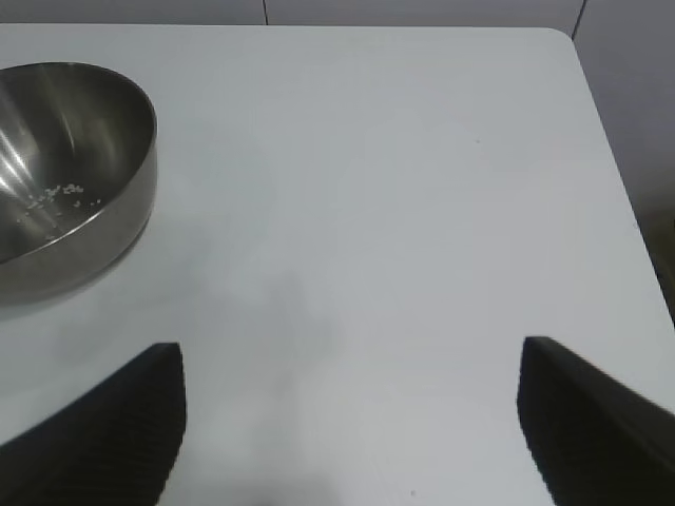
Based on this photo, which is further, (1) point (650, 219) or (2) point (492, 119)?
(1) point (650, 219)

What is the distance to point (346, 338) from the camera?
383 millimetres

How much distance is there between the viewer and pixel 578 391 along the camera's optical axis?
9.5 cm

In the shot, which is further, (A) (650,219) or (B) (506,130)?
(A) (650,219)

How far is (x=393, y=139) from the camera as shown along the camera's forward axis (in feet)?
1.698

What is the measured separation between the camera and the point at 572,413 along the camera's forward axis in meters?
0.098

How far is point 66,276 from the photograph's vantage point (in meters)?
0.368

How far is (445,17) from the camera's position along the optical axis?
68.9cm

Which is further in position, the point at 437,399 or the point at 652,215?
the point at 652,215

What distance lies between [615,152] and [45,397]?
0.816 meters

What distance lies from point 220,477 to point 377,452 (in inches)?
3.69

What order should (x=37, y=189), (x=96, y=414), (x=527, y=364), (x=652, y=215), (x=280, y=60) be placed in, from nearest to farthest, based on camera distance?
(x=96, y=414)
(x=527, y=364)
(x=37, y=189)
(x=280, y=60)
(x=652, y=215)

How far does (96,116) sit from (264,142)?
14.5cm

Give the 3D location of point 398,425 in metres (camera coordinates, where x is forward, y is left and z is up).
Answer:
(0.342, -0.036, -0.116)

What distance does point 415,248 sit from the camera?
436 mm

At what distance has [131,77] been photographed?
23.08 inches

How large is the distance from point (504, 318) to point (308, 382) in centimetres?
14.9

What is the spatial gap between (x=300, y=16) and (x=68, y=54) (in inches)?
10.88

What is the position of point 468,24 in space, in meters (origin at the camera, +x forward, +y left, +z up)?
(0.698, -0.164, 0.278)

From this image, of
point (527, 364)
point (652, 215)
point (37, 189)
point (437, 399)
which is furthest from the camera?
point (652, 215)

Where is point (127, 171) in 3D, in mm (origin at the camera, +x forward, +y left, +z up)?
(462, 181, 60)

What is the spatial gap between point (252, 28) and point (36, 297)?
406 mm

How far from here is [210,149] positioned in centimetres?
51.4
